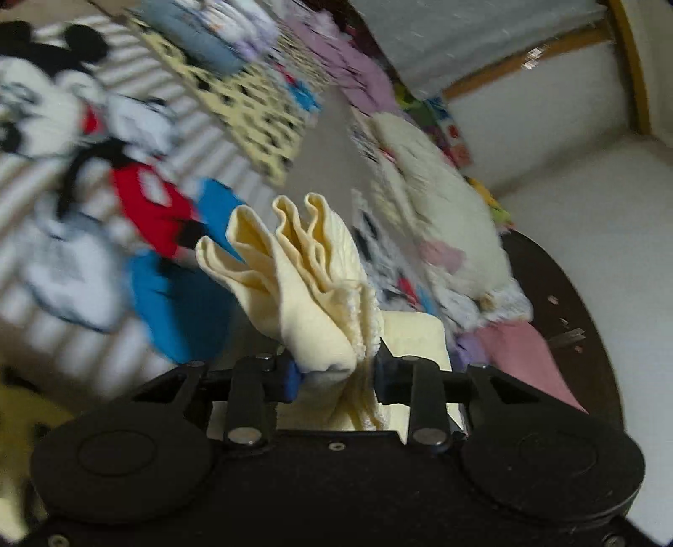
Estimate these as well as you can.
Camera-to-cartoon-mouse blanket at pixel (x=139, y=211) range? Along the camera's viewing axis, the cartoon-mouse blanket at pixel (x=139, y=211) is 18.7 cm out.
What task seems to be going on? The gripper seems to be picking up or moving a piece of cloth, perhaps to fold or tidy it.
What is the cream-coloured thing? It is a bunched-up piece of soft fabric.
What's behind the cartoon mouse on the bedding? Grey and white stripes
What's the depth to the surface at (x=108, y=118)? The range from the camera to the surface at (x=108, y=118) is 17.6 cm.
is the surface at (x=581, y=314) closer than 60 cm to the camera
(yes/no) No
